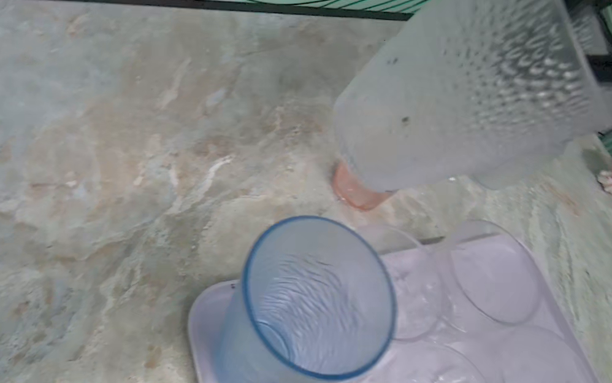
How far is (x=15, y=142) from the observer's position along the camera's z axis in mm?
342

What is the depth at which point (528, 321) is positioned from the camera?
17.14 inches

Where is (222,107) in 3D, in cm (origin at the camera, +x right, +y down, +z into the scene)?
(-9.0, -8.0, 44.6)

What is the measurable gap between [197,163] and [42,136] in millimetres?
134

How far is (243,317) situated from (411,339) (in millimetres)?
232

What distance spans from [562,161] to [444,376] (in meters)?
0.384

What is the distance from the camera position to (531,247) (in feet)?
1.643

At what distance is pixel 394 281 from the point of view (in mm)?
401

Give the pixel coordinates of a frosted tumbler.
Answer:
(474, 65)

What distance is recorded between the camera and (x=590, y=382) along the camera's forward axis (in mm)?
417

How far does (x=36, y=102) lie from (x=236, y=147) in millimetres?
185

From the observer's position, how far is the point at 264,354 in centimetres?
18.5

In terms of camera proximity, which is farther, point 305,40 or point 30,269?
point 305,40

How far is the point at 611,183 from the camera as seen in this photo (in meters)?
0.605

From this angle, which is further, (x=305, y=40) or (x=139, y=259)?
(x=305, y=40)

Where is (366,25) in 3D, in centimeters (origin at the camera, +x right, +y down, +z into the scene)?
(7.9, -20.8, 61.9)

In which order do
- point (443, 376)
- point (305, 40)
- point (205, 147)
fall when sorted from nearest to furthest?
point (443, 376) < point (205, 147) < point (305, 40)

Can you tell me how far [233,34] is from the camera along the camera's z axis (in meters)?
0.513
